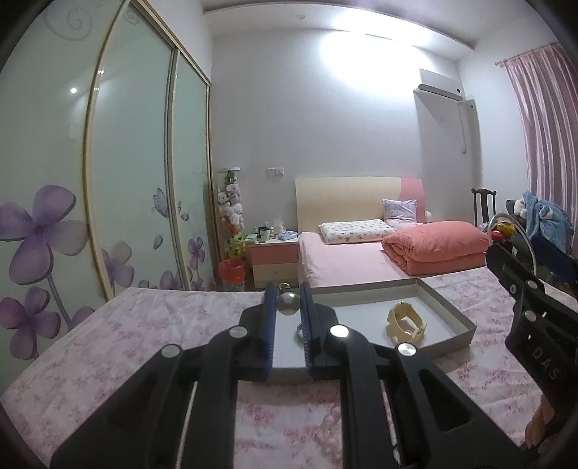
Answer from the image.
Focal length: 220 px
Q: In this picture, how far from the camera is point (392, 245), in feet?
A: 4.8 ft
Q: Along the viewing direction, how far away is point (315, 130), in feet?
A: 7.1 ft
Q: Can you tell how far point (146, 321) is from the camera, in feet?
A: 1.2 ft
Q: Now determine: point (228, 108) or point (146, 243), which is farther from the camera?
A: point (228, 108)
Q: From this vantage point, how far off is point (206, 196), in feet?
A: 7.0 ft
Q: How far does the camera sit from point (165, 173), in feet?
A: 4.4 ft
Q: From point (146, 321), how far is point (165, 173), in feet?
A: 4.3 ft
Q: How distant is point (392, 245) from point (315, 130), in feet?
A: 4.8 ft
